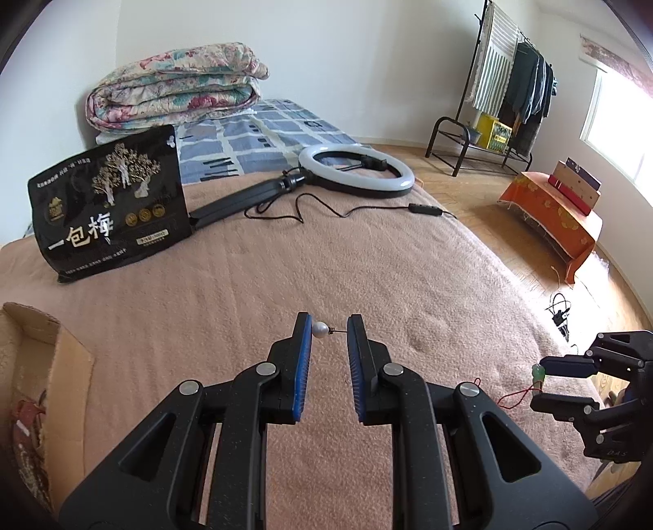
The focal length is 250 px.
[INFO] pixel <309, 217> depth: 38cm
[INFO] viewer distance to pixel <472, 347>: 24cm
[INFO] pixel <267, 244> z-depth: 32cm
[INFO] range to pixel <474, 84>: 123cm
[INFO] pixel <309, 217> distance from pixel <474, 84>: 179cm
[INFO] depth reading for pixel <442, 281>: 31cm
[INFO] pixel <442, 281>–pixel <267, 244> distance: 24cm
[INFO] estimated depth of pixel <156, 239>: 28cm
